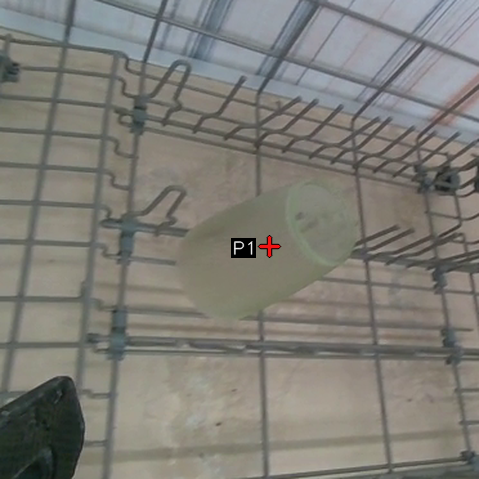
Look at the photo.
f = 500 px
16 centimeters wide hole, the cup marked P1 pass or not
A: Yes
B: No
A
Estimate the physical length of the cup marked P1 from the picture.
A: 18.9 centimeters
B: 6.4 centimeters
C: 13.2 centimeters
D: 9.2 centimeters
C
